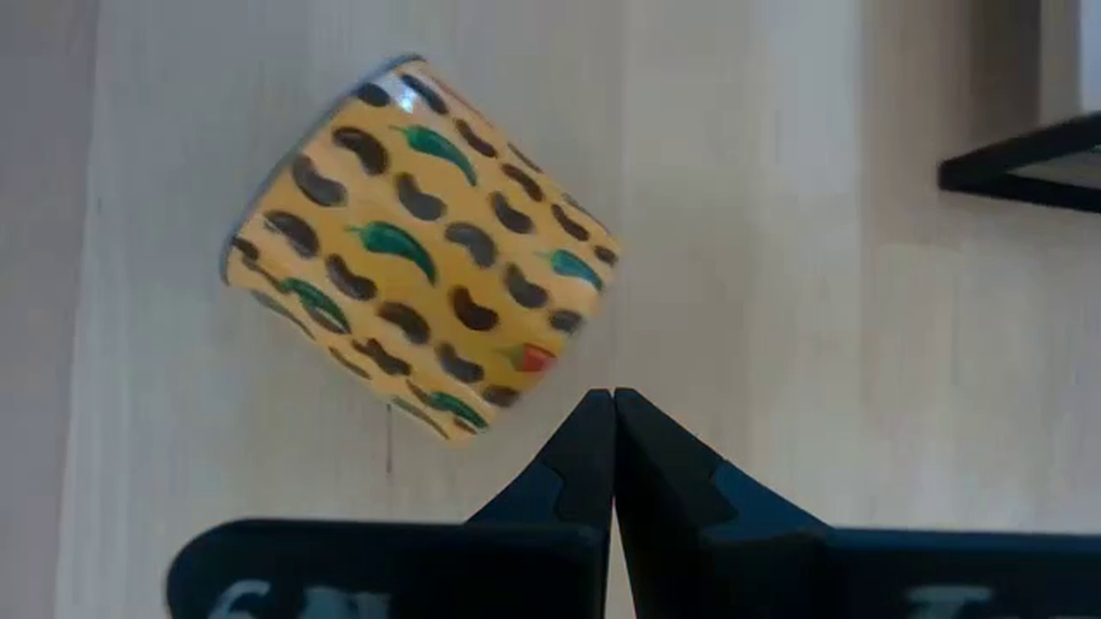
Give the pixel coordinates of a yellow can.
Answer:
<422, 274>
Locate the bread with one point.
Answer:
not in view
